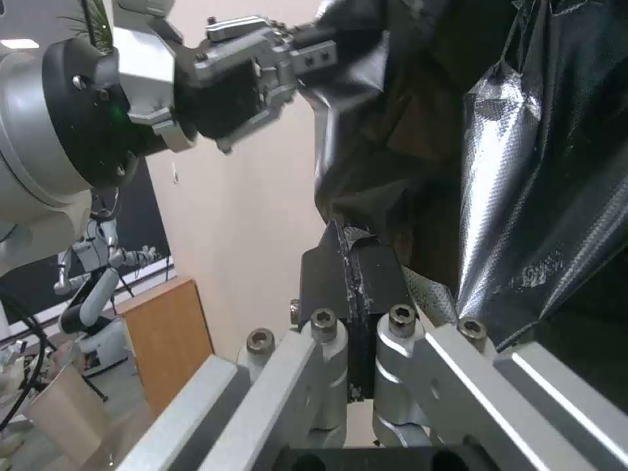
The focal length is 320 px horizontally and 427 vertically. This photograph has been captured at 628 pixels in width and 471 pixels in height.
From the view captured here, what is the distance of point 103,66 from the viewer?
0.825ft

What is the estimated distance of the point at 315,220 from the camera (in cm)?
65.4
